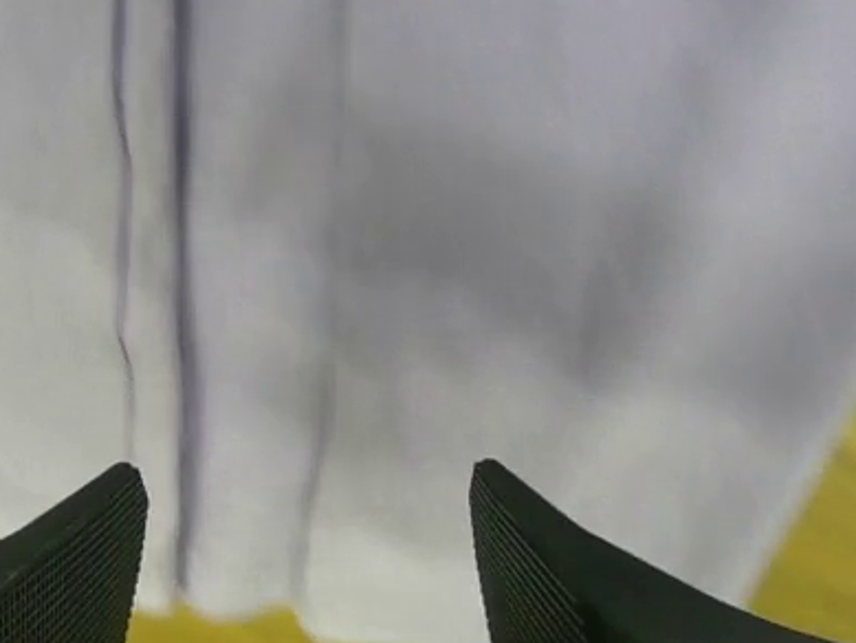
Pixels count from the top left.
Prompt: How far from the tips of my gripper is the hem near 397,606? [mm]
Response: 93 millimeters.

